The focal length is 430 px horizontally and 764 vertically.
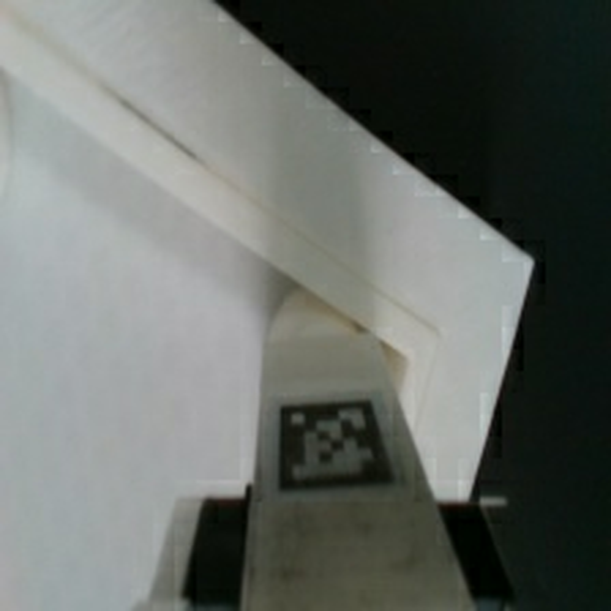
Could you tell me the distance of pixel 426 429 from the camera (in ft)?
0.405

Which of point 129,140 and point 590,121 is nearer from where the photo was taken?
point 129,140

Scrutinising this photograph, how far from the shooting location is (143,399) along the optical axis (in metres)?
0.143

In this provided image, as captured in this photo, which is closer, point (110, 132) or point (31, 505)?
point (110, 132)

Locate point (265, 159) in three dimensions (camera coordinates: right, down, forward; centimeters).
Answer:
(-1.1, -2.0, 10.9)

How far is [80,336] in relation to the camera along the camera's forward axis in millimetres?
139

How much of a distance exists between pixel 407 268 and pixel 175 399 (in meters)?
0.080

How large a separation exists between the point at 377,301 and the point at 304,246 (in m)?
0.022

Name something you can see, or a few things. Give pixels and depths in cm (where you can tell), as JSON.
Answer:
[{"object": "leg", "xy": [334, 437]}, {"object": "white plate", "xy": [137, 328], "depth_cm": 14.0}]

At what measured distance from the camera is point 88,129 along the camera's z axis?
107 millimetres

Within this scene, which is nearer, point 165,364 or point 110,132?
point 110,132

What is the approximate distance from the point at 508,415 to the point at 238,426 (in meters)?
0.096

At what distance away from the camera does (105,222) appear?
0.441ft

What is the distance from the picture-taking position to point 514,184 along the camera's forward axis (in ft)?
0.474

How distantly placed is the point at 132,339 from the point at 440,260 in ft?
0.318

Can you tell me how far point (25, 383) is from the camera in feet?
0.457

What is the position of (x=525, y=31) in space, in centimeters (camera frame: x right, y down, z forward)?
(6.9, -4.8, 13.8)

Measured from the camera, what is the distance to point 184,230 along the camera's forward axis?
0.137 metres
